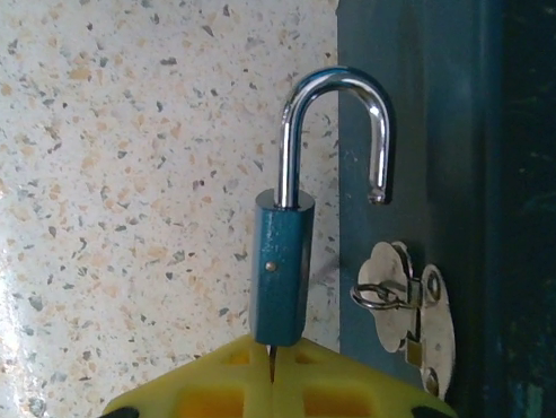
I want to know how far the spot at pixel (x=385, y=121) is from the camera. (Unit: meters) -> Estimated at 0.076 m.
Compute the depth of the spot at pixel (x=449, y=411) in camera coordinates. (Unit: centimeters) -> It's about 6.4 cm away.
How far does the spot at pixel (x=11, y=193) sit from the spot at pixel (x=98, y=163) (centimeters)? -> Roughly 2.5 cm.
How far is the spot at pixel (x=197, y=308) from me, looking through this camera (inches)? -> About 5.1 in.
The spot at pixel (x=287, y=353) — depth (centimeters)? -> Approximately 8.2 cm.
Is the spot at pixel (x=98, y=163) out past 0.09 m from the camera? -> yes
